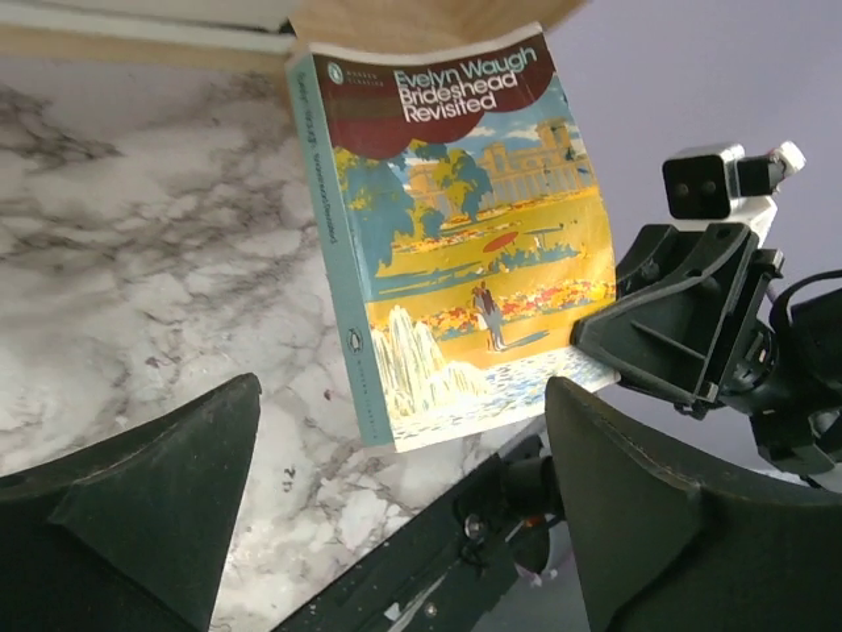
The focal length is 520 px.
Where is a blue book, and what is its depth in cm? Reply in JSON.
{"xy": [463, 217], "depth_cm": 24.3}
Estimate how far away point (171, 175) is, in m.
0.43
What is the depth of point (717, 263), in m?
0.26
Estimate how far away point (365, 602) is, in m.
0.43
